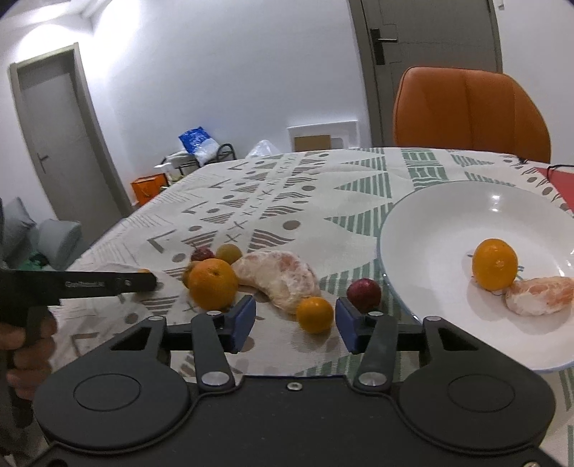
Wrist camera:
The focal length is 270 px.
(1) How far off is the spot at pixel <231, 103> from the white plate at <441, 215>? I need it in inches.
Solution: 73.3
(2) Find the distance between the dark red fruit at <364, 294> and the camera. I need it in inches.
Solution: 6.9
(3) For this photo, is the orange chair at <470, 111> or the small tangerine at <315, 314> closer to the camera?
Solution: small tangerine
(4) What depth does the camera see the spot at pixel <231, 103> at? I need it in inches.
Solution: 67.8
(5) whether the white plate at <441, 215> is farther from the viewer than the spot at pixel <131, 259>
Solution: No.
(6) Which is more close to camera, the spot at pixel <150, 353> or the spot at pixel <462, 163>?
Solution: spot at pixel <150, 353>
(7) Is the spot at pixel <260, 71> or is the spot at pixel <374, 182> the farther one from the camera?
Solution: spot at pixel <260, 71>
